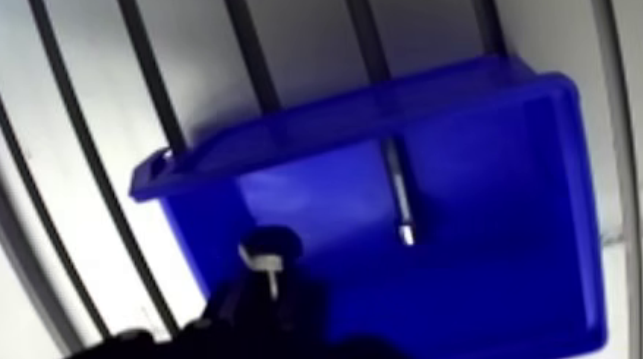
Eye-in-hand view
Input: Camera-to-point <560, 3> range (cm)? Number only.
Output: 21.0
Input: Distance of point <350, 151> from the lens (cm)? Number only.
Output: 24.5
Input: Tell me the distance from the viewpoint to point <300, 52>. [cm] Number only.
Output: 23.6
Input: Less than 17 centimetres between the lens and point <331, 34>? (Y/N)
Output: N
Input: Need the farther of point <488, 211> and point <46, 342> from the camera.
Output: point <46, 342>
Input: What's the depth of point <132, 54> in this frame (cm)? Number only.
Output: 24.8
